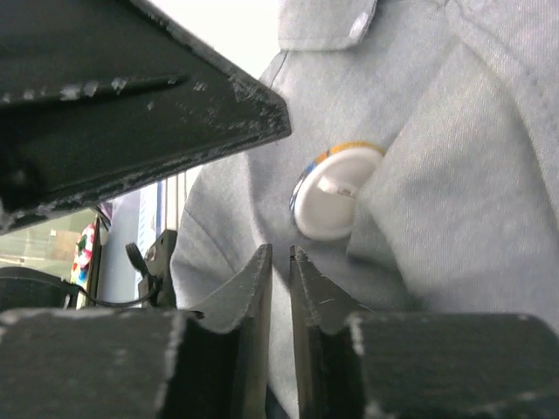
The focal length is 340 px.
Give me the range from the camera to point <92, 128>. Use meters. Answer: 0.079m.
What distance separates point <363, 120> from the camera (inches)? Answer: 5.9in.
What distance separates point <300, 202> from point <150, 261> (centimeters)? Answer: 26.4cm.
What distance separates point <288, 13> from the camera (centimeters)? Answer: 19.6cm.
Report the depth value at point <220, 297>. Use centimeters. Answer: 8.8cm.
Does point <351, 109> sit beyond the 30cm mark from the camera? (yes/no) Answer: No.
